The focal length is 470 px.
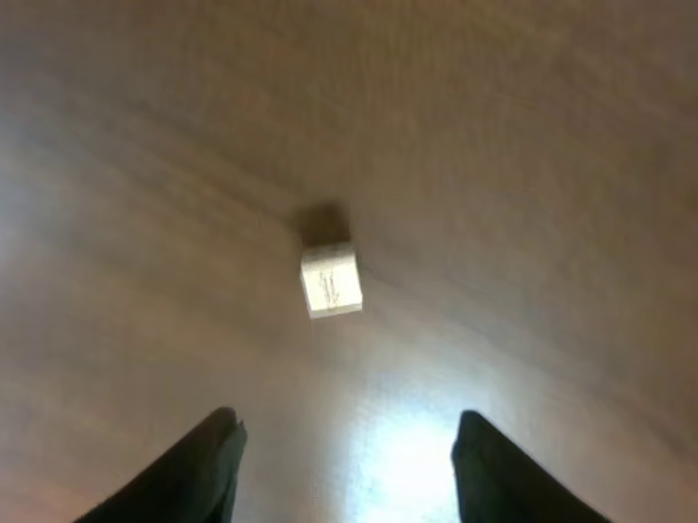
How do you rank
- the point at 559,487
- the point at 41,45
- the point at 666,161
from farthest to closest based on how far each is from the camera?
the point at 666,161 → the point at 41,45 → the point at 559,487

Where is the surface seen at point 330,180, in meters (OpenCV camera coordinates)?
(-0.011, -0.047, 0.277)

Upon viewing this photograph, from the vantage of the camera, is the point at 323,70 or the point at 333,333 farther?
the point at 333,333

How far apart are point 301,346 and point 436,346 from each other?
0.087 meters

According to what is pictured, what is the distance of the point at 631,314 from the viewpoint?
0.995 feet

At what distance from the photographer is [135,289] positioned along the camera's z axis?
0.293 meters

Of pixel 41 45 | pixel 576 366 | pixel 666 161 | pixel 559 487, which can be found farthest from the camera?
pixel 576 366

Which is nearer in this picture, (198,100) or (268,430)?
(198,100)

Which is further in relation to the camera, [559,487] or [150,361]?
[150,361]

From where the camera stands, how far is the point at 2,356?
0.994ft

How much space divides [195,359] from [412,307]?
0.473 feet

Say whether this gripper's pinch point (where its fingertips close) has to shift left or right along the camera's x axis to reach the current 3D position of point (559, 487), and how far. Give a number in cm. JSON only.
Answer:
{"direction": "right", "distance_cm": 3.0}

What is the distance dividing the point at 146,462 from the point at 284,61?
0.920 feet

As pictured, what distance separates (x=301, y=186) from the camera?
0.911ft

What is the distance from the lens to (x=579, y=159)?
277 millimetres

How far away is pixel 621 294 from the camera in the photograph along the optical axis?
30.0cm

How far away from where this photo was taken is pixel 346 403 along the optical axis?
0.316 metres

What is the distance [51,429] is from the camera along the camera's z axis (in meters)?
0.318

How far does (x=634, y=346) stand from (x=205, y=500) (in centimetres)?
31.5

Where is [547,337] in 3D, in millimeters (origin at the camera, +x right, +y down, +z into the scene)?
(129, 49, 306)

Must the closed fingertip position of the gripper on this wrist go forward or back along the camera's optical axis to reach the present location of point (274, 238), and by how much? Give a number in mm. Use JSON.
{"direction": "forward", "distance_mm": 191}

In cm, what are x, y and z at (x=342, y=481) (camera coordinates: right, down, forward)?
(-0.5, 15.5, 33.2)

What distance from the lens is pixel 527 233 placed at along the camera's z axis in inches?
11.33

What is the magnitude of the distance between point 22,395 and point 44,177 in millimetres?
149

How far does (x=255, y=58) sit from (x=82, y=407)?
0.252 m

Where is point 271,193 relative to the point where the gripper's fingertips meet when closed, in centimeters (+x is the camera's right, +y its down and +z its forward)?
(-4.5, -7.4, 18.3)

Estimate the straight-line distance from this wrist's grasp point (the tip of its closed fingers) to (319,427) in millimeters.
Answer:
240
